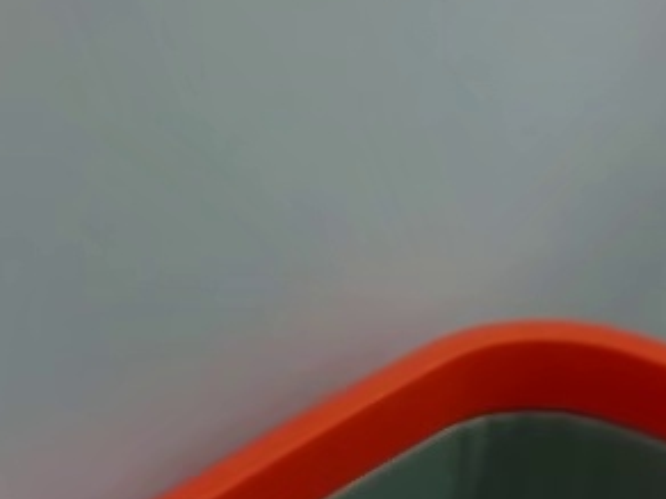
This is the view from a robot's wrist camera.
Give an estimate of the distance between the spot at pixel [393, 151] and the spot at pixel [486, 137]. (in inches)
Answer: 1.5 inches.
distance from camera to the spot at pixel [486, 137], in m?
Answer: 0.384 meters.
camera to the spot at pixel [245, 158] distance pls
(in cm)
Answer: 31.6 centimeters.
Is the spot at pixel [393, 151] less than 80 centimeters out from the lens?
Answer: Yep.
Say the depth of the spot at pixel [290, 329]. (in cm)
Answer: 35.2 centimeters.
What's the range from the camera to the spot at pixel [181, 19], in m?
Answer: 0.287 meters.
